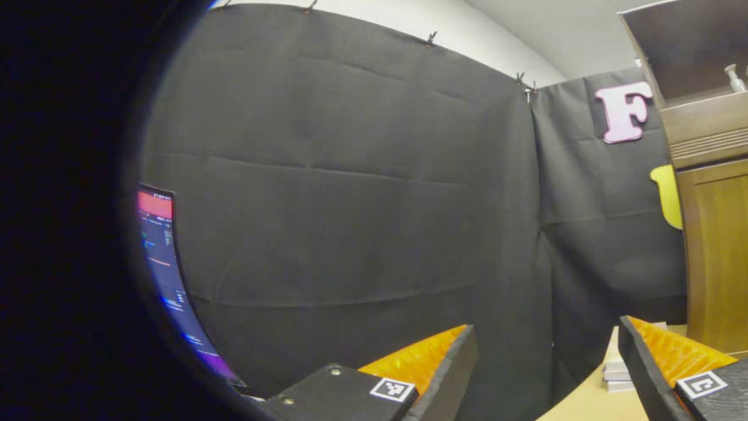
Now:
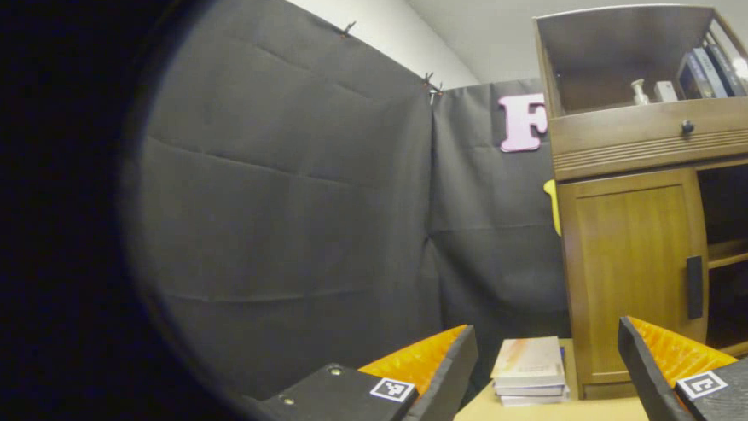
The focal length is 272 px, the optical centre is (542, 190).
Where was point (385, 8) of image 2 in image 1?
[456, 17]
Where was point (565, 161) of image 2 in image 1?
[682, 150]
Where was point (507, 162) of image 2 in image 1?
[613, 153]
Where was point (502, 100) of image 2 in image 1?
[598, 93]
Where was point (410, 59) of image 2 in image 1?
[499, 61]
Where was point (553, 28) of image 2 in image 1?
[638, 21]
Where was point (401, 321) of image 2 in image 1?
[513, 312]
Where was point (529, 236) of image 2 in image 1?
[640, 226]
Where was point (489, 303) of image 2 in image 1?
[601, 292]
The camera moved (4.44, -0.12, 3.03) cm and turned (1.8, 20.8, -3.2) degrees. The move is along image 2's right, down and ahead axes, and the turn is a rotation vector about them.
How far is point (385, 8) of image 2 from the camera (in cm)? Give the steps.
Match in image 1: (456, 17)
Lens distortion: too large to triangulate
Estimated depth ≈ 143.7 cm
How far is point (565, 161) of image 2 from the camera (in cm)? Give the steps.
Match in image 1: (682, 150)
Lens distortion: too large to triangulate
Estimated depth ≈ 55.4 cm
